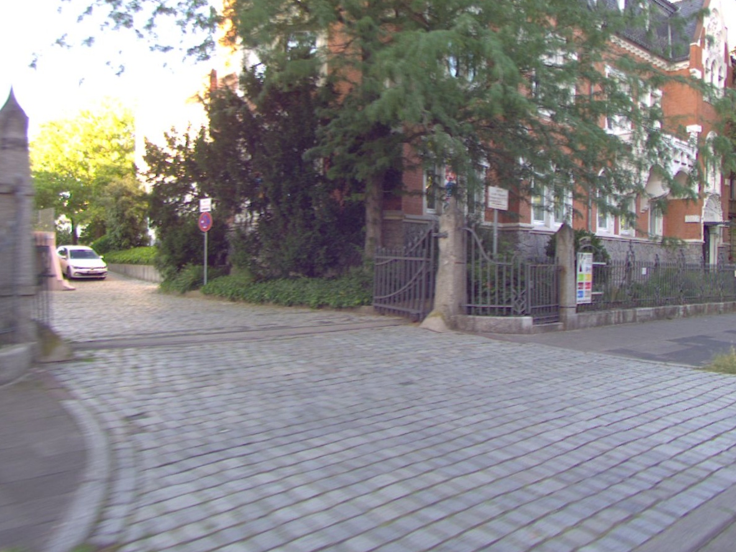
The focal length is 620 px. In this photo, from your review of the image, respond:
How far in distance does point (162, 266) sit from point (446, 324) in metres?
15.8

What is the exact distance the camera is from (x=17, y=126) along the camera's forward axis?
6414 millimetres

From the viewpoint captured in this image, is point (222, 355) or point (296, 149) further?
point (296, 149)

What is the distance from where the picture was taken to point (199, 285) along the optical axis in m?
19.4

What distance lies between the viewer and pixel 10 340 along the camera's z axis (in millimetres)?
6167

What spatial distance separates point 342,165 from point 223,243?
679 cm

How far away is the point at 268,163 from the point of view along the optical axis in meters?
14.9

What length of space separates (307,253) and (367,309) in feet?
9.11

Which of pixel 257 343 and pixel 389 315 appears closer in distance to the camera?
pixel 257 343

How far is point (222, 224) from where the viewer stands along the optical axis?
65.8 feet

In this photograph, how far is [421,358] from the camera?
8092mm

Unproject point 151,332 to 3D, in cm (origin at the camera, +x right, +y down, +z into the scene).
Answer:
(-314, 79, 879)

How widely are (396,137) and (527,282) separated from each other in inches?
170

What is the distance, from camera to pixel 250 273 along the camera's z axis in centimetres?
1715

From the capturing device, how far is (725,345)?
35.3 ft

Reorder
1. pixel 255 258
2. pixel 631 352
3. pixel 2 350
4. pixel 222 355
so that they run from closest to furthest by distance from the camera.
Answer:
pixel 2 350 → pixel 222 355 → pixel 631 352 → pixel 255 258

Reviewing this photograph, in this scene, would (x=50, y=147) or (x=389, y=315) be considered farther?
(x=50, y=147)

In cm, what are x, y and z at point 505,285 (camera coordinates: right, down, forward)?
(253, 16, 1164)

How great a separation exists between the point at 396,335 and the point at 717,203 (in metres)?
27.7

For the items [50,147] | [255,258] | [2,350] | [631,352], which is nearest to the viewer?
[2,350]

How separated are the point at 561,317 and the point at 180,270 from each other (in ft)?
47.4

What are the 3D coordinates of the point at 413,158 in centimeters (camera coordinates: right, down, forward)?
(115, -290, 1589)

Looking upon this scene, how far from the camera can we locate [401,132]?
43.9 ft
